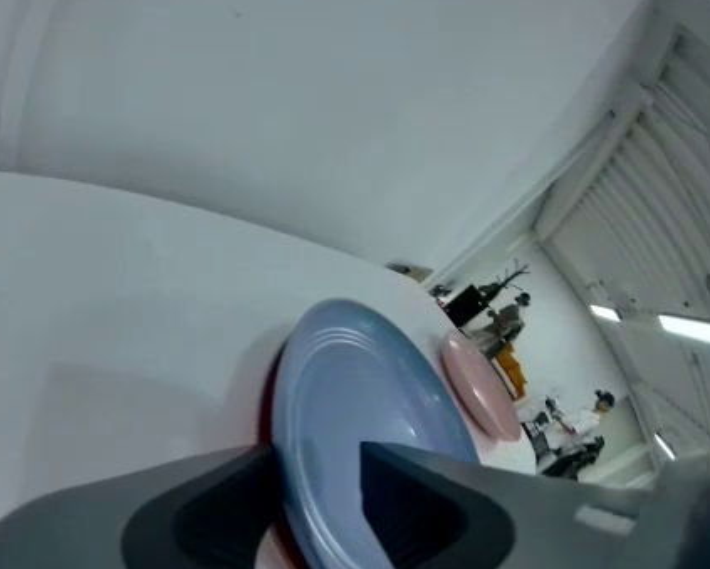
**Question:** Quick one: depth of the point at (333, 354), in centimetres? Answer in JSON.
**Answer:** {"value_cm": 18.7}

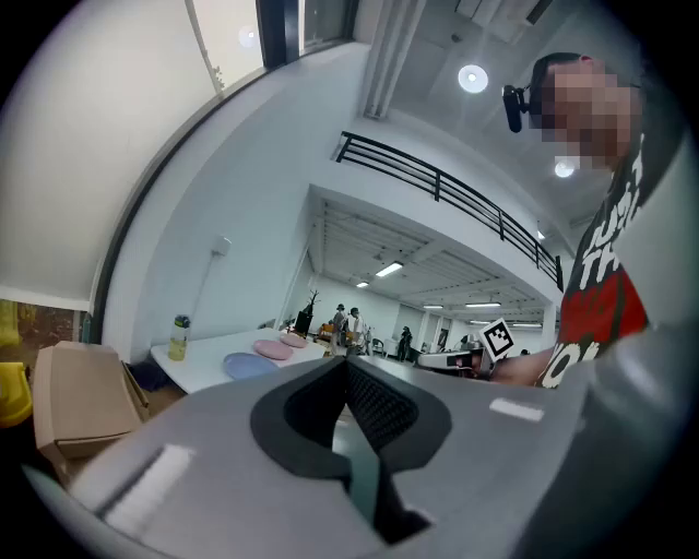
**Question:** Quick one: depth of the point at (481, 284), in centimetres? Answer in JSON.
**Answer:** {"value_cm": 333.3}

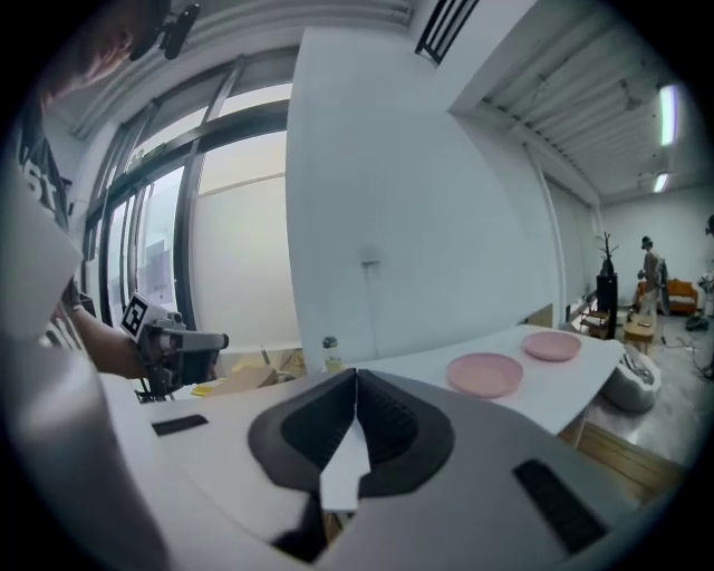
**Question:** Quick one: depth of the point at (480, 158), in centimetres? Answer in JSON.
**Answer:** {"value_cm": 92.3}

